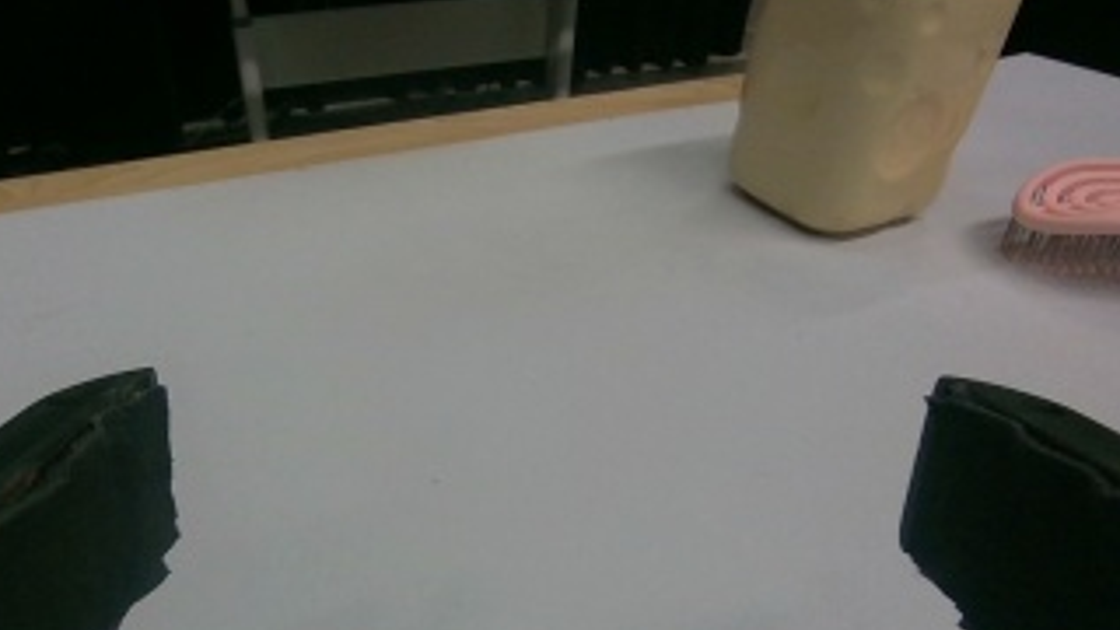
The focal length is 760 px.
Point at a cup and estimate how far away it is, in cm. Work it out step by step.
Position in the image: (880, 29)
Endpoints: (747, 67), (974, 109)
Size in the image = √((974 - 747)² + (109 - 67)²) = 231 px
Physical size ≈ 10.0 cm
Depth = focal length × physical size / size in the image = 760 × 10.0 / 231 = 32.9 cm
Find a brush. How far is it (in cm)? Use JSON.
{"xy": [1107, 211], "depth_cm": 32.2}
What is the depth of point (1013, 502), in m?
0.08
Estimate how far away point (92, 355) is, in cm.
28.4
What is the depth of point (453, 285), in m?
0.33
